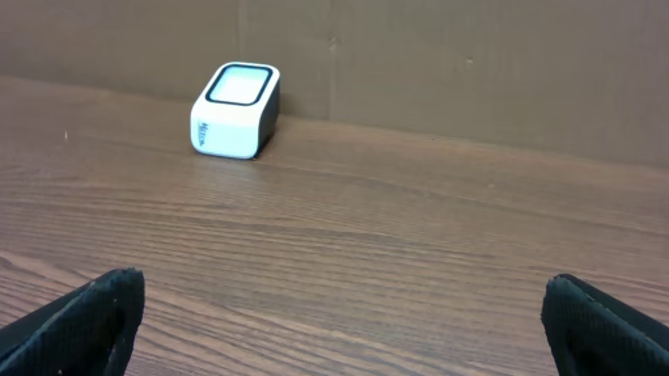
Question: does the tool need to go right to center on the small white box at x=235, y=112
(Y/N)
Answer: N

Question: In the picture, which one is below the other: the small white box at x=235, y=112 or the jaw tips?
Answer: the jaw tips

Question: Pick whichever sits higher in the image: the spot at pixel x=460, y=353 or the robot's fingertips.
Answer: the robot's fingertips

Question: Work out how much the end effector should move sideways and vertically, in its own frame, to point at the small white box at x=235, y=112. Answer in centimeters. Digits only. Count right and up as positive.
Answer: [-13.5, -11.5]

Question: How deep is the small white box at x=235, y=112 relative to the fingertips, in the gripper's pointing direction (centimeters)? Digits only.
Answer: 41.2

